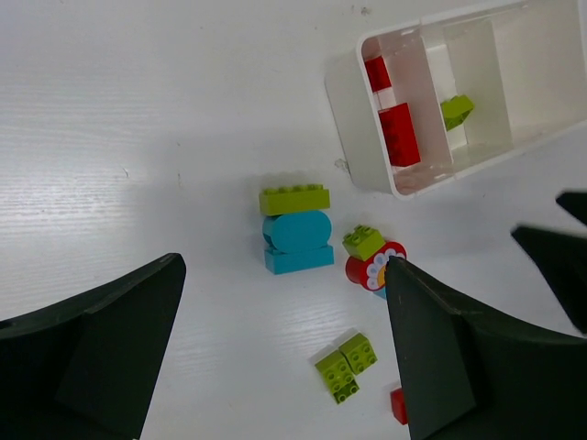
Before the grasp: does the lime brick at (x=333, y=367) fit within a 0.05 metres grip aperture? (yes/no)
yes
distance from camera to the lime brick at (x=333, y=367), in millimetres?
392 millimetres
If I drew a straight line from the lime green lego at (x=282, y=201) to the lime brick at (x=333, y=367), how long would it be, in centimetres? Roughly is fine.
19 centimetres
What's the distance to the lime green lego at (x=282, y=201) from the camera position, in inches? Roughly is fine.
13 inches
